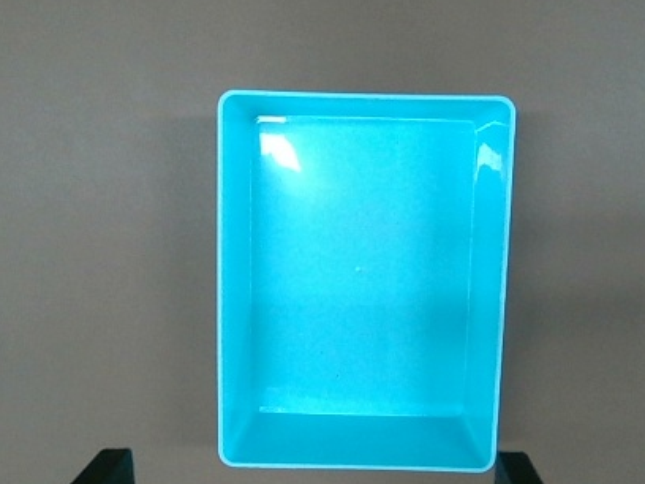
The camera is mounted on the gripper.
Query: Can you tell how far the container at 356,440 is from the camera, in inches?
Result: The depth is 22.8 in.
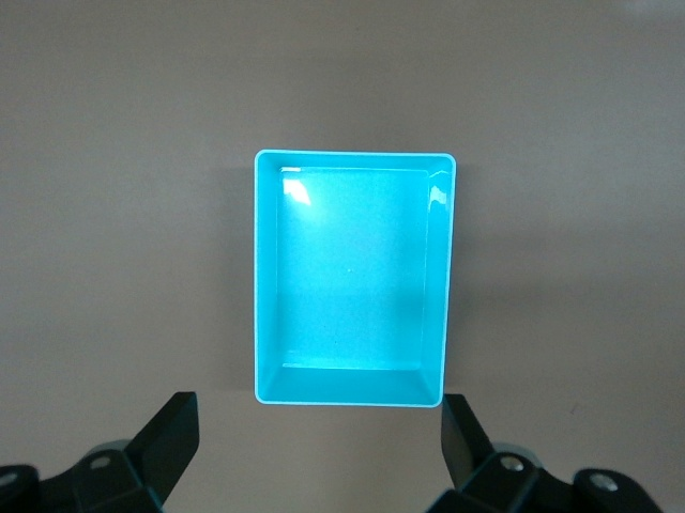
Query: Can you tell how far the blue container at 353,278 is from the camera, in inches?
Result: The depth is 24.3 in.
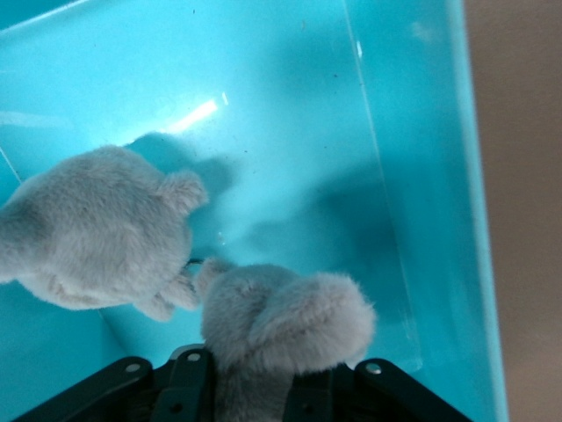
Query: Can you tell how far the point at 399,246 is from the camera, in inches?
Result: The depth is 8.8 in.
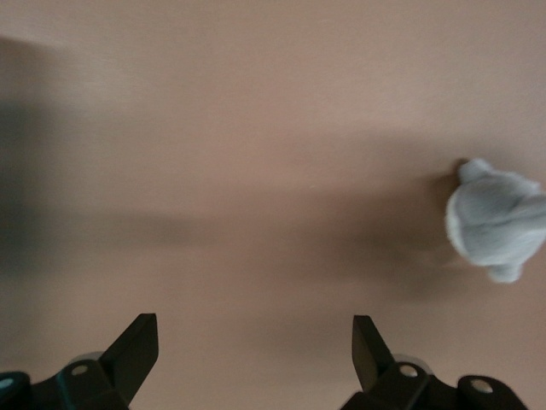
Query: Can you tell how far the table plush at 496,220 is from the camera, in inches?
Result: The depth is 10.5 in.
